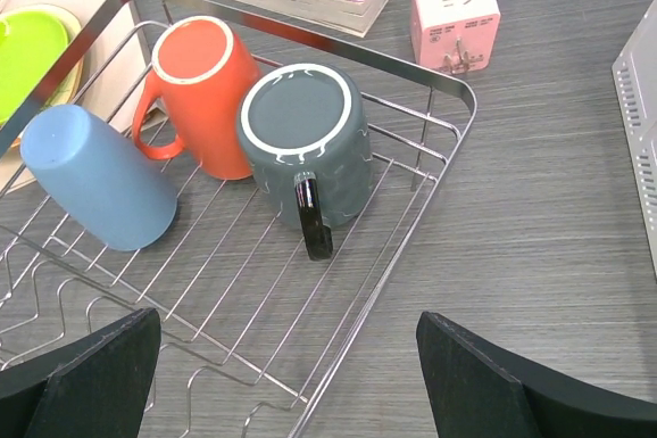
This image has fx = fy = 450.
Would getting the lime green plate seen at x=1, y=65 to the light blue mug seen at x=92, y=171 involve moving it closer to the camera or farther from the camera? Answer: Closer.
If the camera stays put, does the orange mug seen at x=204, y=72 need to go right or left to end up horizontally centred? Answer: Right.
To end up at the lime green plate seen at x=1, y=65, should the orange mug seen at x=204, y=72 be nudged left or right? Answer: Left.
